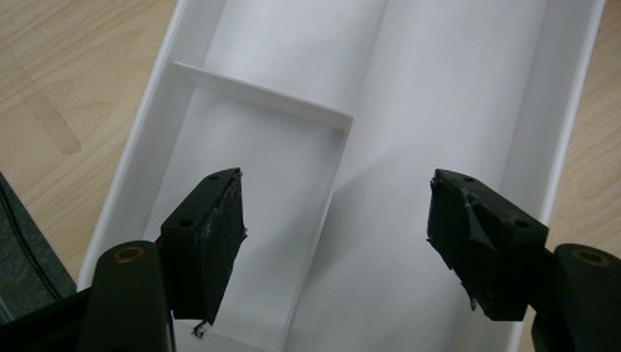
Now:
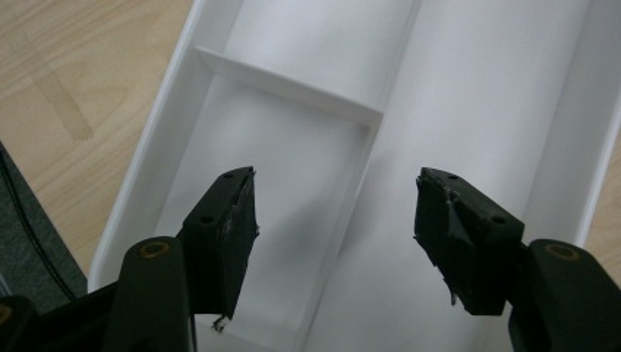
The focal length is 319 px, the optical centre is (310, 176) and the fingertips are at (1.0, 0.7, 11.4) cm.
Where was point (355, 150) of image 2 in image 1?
[331, 153]
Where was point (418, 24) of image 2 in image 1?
[386, 33]
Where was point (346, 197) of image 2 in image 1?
[323, 199]
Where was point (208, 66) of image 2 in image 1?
[188, 79]
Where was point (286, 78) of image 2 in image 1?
[260, 89]
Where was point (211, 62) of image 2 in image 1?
[191, 75]
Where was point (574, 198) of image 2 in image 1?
[536, 192]
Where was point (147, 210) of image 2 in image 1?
[133, 218]
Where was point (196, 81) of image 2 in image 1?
[177, 94]
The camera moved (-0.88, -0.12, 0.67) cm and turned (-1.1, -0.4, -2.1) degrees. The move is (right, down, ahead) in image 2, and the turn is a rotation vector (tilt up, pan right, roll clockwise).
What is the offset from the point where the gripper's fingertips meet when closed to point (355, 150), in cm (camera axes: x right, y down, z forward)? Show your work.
Same point in image 1: (331, 153)
Lens distortion: small
Corrected for the turn = (331, 153) rotated by (1.1, 0.4, 2.1) degrees = (334, 148)
Disparity in x = 334 - 355 = -21 px
Pixels from centre = 334 - 310 = 24 px
Depth = (focal length * move right - pixels from centre * move ahead) / disparity = (319 * (-0.88) - 24 * 0.67) / (-21) = (-280.72 - 16.08) / (-21) = -296.8 / (-21) = 14.1 cm
Right of the camera = (x - centre x) * depth / focal length = (355 - 310) * 14.1 / 319 = 2.0 cm
Down from the camera = (y - centre y) * depth / focal length = (150 - 176) * 14.1 / 319 = -1.1 cm
From the fingertips = (right, down, depth) - fingertips = (2.0, -1.1, 14.1) - (1.0, 0.7, 11.4) = (1.0, -1.8, 2.7) cm
Between the fingers? no
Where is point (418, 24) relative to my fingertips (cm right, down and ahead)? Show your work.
Same point in image 1: (386, 33)
Lens distortion: small
Corrected for the turn = (386, 33) rotated by (1.1, 0.4, 2.1) degrees = (394, 28)
Disparity in x = 394 - 418 = -24 px
Pixels from centre = 394 - 310 = 84 px
Depth = (focal length * move right - pixels from centre * move ahead) / disparity = (319 * (-0.88) - 84 * 0.67) / (-24) = (-280.72 - 56.28) / (-24) = -337 / (-24) = 14.0 cm
Right of the camera = (x - centre x) * depth / focal length = (418 - 310) * 14.0 / 319 = 4.7 cm
Down from the camera = (y - centre y) * depth / focal length = (24 - 176) * 14.0 / 319 = -6.7 cm
From the fingertips = (right, down, depth) - fingertips = (4.7, -6.7, 14.0) - (1.0, 0.7, 11.4) = (3.7, -7.4, 2.6) cm
Between the fingers? no
